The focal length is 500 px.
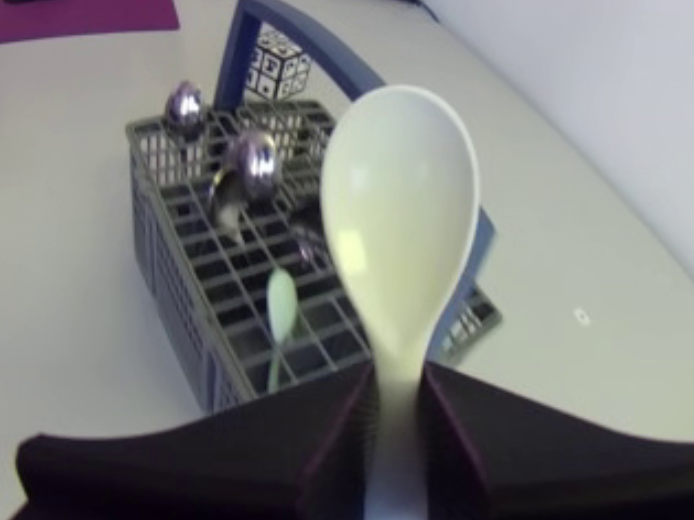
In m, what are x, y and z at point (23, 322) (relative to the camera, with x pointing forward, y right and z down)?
(0.307, -0.236, 0.047)

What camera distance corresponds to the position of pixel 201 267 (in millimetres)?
239

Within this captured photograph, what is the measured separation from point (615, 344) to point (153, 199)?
43.9 centimetres

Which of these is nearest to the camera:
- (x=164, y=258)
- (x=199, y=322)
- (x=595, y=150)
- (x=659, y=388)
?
(x=199, y=322)

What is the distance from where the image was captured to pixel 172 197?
0.27 metres

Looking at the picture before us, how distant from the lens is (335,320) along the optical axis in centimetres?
24.0

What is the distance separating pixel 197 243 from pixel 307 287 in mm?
61

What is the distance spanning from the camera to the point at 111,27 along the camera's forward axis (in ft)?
1.96

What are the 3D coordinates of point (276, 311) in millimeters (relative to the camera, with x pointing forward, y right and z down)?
(224, -32, 23)

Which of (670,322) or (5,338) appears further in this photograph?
(670,322)

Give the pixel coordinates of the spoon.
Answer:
(402,179)

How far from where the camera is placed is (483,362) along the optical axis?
15.60 inches

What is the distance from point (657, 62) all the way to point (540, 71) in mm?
223

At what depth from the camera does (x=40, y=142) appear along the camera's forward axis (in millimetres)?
425

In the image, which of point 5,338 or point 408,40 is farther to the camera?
point 408,40

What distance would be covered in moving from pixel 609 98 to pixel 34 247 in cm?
76.3

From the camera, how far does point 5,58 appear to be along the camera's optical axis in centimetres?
49.9

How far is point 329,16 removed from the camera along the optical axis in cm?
80.7
